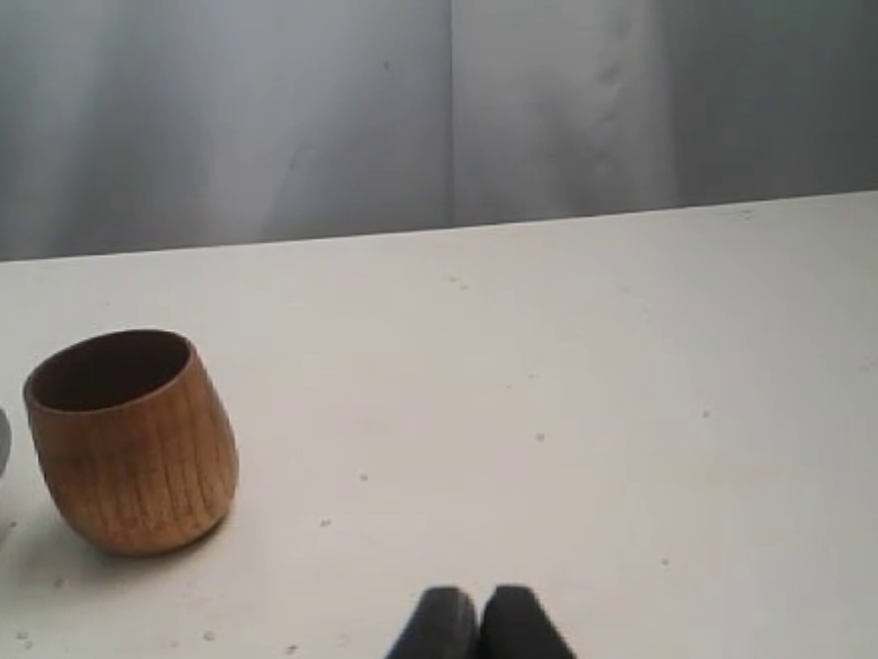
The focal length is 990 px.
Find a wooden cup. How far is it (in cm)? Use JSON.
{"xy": [131, 430], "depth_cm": 37.3}
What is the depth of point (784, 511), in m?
0.404
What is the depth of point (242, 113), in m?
0.832
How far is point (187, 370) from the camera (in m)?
0.386
